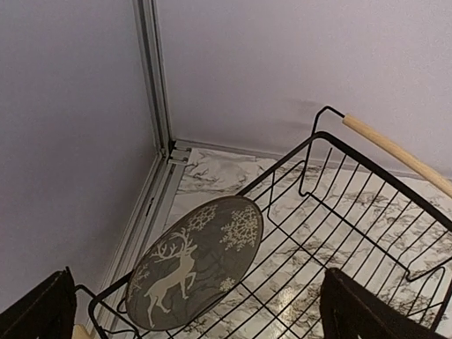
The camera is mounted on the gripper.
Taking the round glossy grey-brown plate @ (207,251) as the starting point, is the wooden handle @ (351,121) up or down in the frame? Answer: up
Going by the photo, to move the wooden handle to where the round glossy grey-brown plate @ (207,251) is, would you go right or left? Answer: left
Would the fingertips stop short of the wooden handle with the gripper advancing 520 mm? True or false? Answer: False
